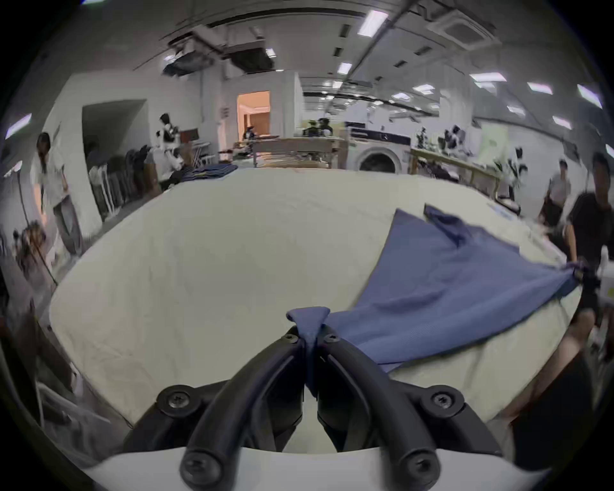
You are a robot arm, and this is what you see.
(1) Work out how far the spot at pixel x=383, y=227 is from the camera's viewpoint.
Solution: Somewhere near 0.389 meters.
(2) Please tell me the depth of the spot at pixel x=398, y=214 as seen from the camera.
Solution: The spot at pixel x=398, y=214 sits about 0.422 meters away.
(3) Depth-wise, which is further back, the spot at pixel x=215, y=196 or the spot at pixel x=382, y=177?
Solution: The spot at pixel x=382, y=177 is further.
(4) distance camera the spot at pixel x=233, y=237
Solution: The spot at pixel x=233, y=237 sits about 0.346 meters away.
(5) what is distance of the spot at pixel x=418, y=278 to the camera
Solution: It's roughly 0.248 meters from the lens.
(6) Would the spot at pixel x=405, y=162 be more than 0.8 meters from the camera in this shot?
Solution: Yep.
